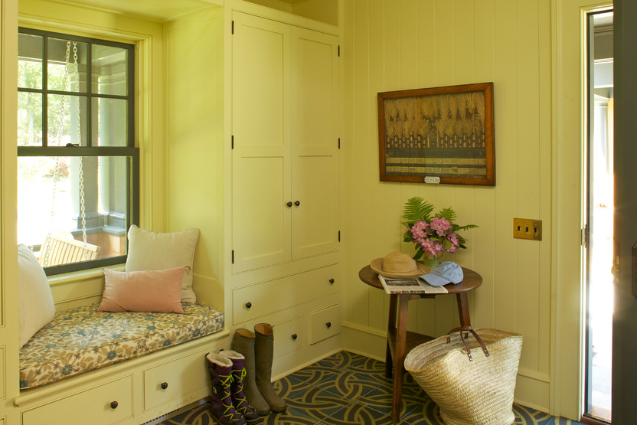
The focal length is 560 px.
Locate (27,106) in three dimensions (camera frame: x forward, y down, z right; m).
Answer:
(2.86, -0.56, -1.53)

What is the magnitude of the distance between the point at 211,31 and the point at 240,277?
55.1 inches

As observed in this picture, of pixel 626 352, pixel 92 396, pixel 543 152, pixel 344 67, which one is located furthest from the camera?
pixel 344 67

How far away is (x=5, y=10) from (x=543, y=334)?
2964mm

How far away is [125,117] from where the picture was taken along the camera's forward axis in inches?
130

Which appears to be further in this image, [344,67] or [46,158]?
[344,67]

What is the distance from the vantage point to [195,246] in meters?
3.23

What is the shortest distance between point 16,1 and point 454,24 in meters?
2.28

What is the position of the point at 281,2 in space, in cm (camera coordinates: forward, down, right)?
(387, -147, -26)

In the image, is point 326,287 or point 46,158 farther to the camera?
point 326,287

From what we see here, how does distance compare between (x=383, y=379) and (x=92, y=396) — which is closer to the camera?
(x=92, y=396)

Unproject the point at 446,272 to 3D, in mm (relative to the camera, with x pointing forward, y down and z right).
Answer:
(2946, 315, 668)

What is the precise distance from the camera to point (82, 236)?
315 cm

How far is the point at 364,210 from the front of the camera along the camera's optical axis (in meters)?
3.75

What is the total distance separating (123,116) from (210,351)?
1.47 meters

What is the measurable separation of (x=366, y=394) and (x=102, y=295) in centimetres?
159

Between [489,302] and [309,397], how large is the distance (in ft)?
3.78

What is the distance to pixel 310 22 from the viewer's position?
352 centimetres

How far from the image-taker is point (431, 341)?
2953 millimetres

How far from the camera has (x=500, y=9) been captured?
3.07 m

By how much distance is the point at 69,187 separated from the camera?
307 cm

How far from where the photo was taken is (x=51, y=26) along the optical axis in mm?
2891

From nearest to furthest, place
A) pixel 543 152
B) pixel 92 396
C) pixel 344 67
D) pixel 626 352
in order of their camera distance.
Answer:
pixel 626 352 → pixel 92 396 → pixel 543 152 → pixel 344 67
